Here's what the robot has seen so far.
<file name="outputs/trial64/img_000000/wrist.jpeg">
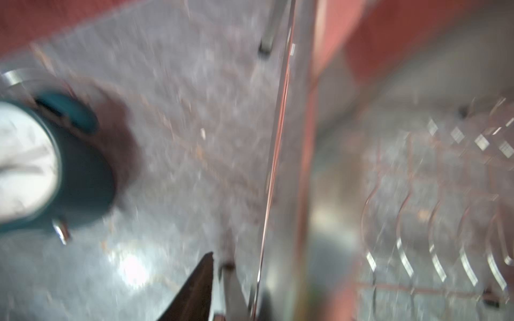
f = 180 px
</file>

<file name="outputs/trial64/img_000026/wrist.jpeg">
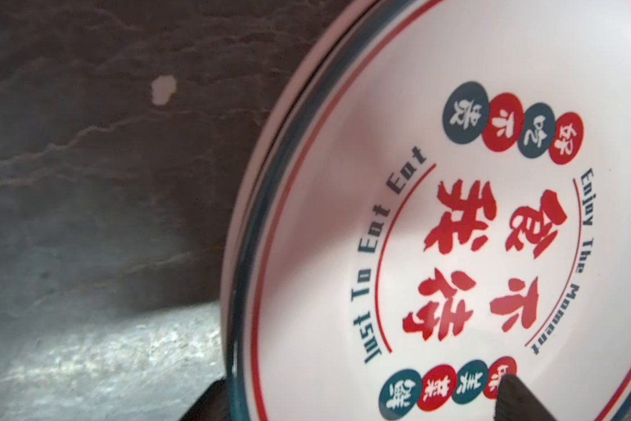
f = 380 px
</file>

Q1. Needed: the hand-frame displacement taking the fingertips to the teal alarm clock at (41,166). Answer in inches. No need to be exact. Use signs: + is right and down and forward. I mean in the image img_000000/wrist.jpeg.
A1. (-5, -2, 1)

